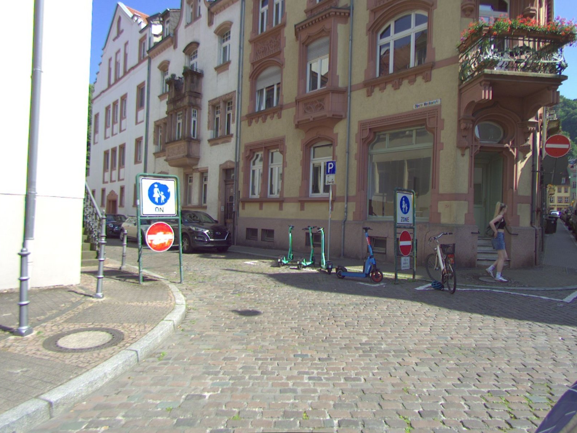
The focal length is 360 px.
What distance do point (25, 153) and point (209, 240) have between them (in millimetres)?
7823

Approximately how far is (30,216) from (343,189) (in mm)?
9082

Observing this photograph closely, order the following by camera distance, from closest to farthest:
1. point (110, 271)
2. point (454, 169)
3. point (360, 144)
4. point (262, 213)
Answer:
point (110, 271), point (454, 169), point (360, 144), point (262, 213)

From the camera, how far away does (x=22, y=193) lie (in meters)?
5.93

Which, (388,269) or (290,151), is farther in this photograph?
(290,151)

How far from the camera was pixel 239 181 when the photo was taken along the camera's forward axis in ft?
55.1

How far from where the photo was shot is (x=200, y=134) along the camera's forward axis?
19.4 metres

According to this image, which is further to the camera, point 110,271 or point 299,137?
point 299,137

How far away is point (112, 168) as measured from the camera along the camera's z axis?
100 feet

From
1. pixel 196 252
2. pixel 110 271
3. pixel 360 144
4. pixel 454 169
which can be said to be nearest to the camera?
pixel 110 271

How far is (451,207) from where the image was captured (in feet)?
32.4

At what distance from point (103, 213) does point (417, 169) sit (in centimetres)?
1282

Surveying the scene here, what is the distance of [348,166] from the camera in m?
12.3

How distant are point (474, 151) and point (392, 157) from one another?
4308mm

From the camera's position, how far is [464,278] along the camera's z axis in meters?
8.59

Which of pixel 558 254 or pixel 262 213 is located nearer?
pixel 558 254

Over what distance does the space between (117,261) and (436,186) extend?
31.9 ft

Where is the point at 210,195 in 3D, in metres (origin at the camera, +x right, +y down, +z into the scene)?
(-4.05, -1.06, 18.54)

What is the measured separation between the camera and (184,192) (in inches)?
817

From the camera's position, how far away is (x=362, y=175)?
39.4 feet

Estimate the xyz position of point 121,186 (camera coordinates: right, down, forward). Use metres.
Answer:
(-12.98, -2.27, 27.97)

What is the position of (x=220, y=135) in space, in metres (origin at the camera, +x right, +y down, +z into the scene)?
(-3.42, -3.95, 18.02)

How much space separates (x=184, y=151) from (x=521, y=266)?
15904 millimetres
